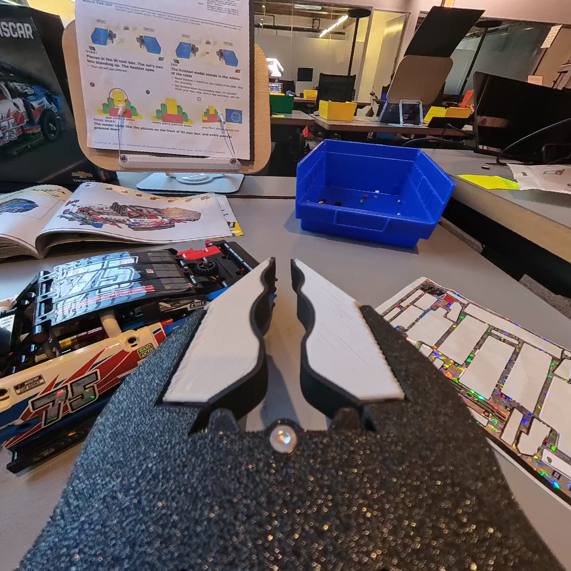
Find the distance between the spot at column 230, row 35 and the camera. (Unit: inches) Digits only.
17.3
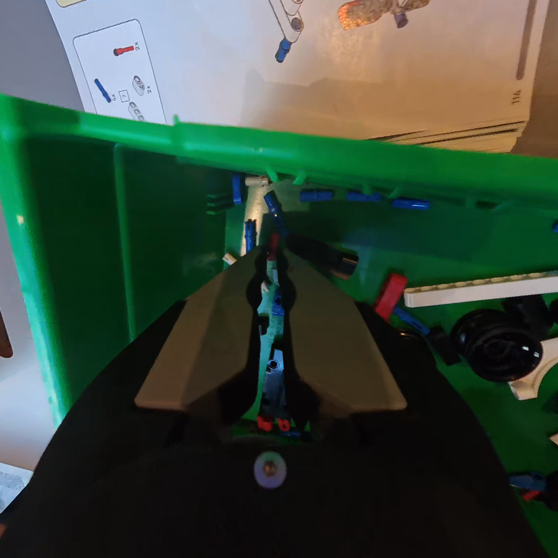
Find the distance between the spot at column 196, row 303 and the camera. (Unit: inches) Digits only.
3.7
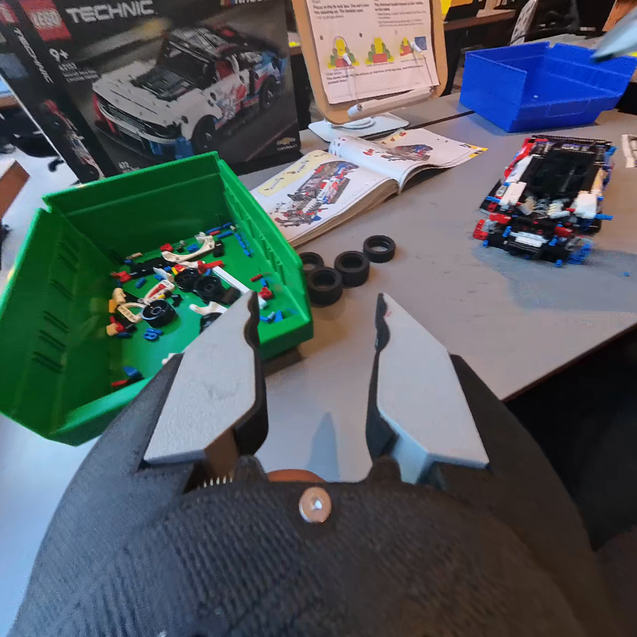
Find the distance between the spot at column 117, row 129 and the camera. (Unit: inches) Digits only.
19.2
